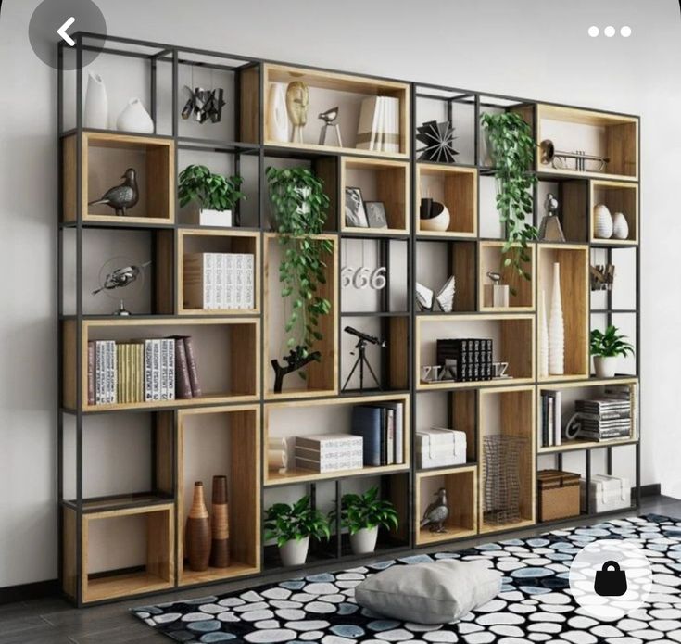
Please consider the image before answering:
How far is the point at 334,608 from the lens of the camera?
13.8 ft

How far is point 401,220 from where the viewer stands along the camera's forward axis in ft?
17.3

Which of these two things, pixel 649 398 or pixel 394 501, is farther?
pixel 649 398

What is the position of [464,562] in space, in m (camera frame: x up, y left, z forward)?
(-0.98, -0.51, 4.25)

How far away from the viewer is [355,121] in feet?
17.7

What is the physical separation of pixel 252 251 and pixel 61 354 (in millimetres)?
977

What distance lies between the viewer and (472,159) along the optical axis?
18.9ft

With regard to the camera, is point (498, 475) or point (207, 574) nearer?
point (207, 574)

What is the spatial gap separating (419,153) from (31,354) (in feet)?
7.52

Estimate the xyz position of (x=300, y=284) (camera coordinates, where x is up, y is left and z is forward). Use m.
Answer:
(0.18, 0.19, 4.92)

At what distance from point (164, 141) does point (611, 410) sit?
3159 mm

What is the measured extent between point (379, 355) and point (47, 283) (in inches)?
71.5

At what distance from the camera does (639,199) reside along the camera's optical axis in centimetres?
628

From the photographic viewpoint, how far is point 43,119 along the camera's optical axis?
14.5ft

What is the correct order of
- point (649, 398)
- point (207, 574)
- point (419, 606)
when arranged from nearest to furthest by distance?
point (419, 606) → point (207, 574) → point (649, 398)

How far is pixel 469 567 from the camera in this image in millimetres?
4172

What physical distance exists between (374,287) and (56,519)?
192cm

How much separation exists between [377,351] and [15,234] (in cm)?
198

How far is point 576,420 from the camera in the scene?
20.3 ft

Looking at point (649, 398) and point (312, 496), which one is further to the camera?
point (649, 398)

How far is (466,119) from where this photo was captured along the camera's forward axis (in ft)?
19.0

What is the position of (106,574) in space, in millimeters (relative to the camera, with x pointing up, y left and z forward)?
(-1121, 1039, 4609)

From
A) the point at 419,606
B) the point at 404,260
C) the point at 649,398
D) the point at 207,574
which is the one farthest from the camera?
the point at 649,398
